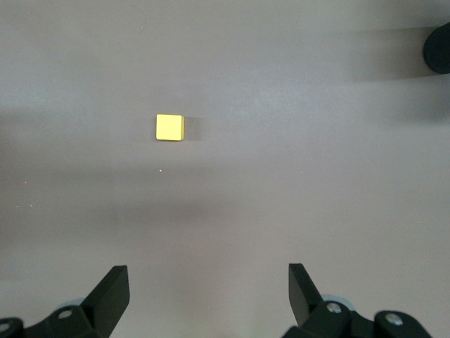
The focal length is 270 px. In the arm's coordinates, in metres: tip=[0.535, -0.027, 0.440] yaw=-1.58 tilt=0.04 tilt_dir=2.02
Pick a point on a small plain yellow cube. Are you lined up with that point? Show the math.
Small plain yellow cube: pixel (169, 124)
Spot straight below the gripper: (227, 170)
Offset right in the picture ~ -0.113 m
Offset up in the picture ~ 0.098 m
Picture right, in the arm's axes = (cos(yaw), sin(yaw)) = (cos(-1.58), sin(-1.58)) = (-0.009, -1.000)
Picture up, in the arm's axes = (-sin(yaw), cos(yaw)) = (1.000, -0.009)
Move = offset right * picture right + offset up * picture up = -0.113 * (-0.009, -1.000) + 0.098 * (1.000, -0.009) = (0.099, 0.112) m
Goal = tip + move = (0.535, -0.027) + (0.099, 0.112) = (0.634, 0.085) m
Length of the move = sqrt(0.099**2 + 0.112**2) = 0.149 m
Lined up (within 0.02 m)? 0.149 >= 0.02, so no
